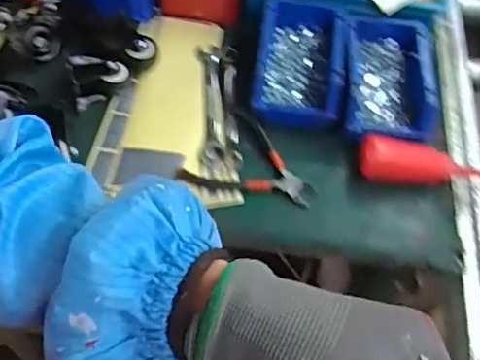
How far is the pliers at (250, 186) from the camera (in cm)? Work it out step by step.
Edge pixels: (176, 175), (313, 192)
Real span parallel to the image plane ≈ 15.6 cm
Span in pixels = sqrt((313 - 176)^2 + (192 - 175)^2) = 138 px
Focal length ≈ 570 px
Depth = focal length * real span / span in pixels = 570 * 15.6 / 138 = 64.4 cm
